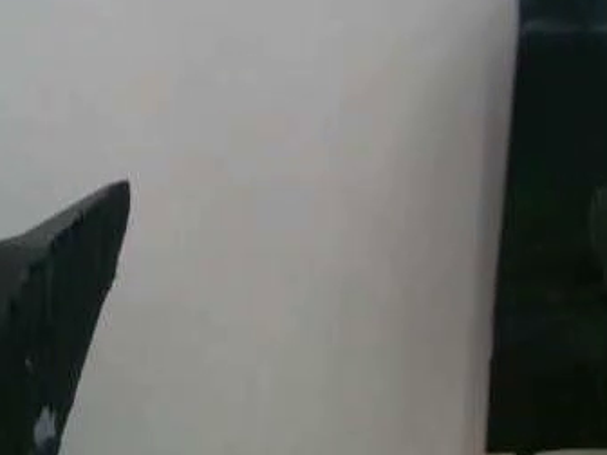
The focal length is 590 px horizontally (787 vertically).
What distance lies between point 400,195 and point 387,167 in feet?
0.071

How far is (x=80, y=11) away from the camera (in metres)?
0.452

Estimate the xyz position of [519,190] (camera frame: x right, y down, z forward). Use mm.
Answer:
(152, -20, 409)

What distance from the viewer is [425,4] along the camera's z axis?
0.445 m

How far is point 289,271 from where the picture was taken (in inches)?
19.81

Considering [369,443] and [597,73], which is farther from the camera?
[369,443]

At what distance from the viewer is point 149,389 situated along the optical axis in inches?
21.02

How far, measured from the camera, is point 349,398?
531 mm

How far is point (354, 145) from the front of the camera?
474 mm

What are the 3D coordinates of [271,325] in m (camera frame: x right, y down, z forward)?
(-0.027, 0.064, 0.516)

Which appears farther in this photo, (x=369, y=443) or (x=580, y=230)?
(x=369, y=443)

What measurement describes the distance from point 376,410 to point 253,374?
0.114 metres

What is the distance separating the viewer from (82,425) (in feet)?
1.789

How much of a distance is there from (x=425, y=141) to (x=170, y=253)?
0.735 ft

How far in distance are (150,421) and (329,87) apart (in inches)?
11.06

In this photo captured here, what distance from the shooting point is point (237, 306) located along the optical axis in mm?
512

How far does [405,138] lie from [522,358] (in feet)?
0.512

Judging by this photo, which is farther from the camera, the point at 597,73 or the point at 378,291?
the point at 378,291

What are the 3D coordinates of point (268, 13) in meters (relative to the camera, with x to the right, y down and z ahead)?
(-0.026, -0.124, 0.450)

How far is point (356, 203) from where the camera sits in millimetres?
486
